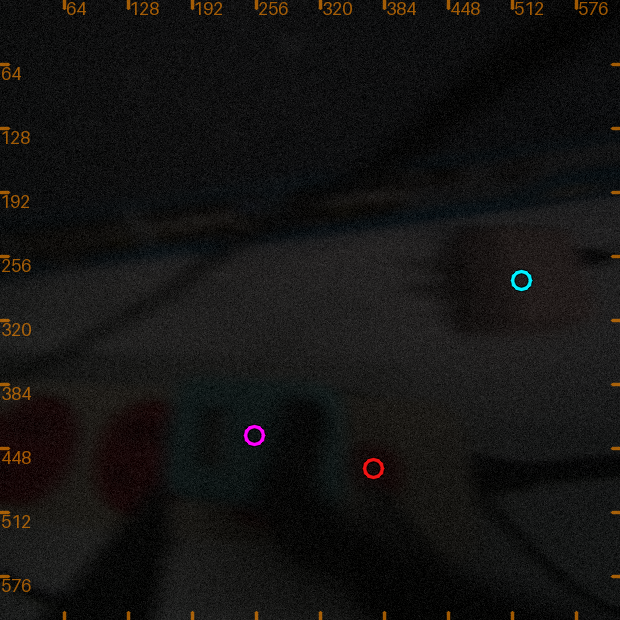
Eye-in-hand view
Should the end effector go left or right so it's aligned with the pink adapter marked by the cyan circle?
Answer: Right.
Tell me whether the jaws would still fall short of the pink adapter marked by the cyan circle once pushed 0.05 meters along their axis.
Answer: Yes.
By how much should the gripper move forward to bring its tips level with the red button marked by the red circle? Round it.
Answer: 0.02 meters.
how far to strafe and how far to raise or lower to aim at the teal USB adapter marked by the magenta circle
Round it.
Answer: 0.00 meters left and 0.03 meters up.
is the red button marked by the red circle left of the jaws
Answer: No.
